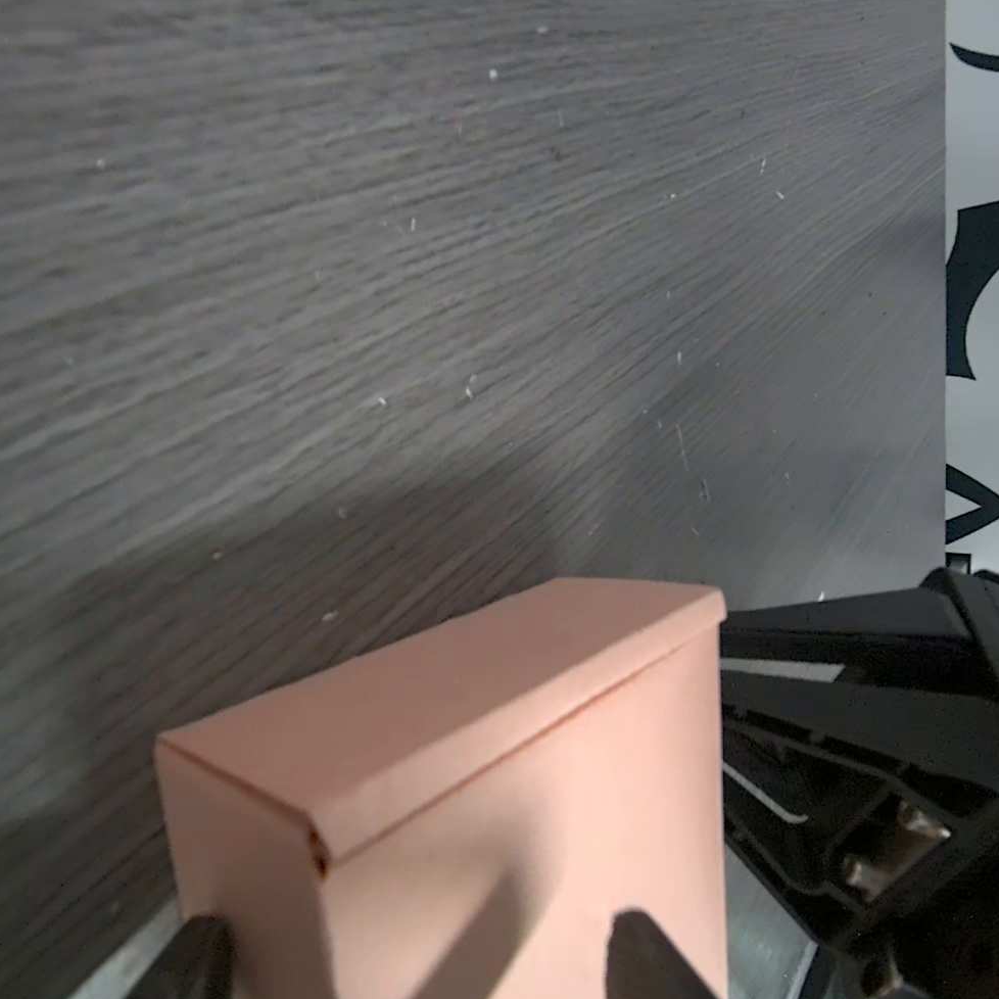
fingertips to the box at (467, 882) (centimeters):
1.6
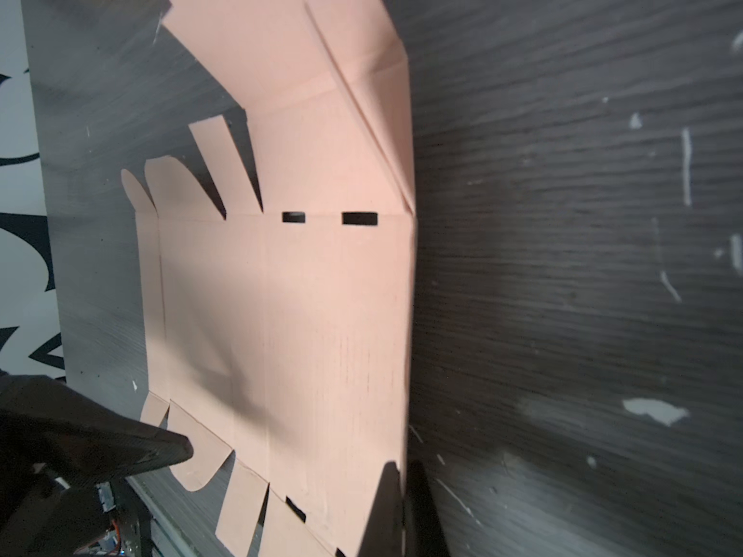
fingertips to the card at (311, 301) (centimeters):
7.1
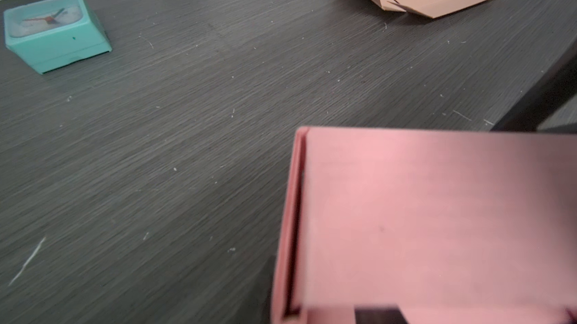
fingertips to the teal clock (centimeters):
28.0
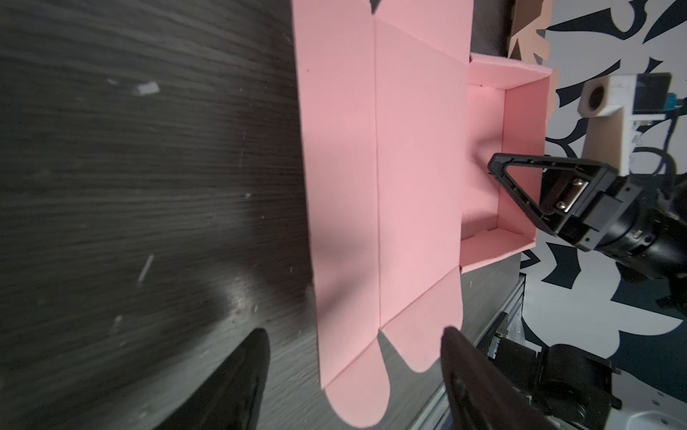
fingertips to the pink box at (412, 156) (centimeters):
9.4
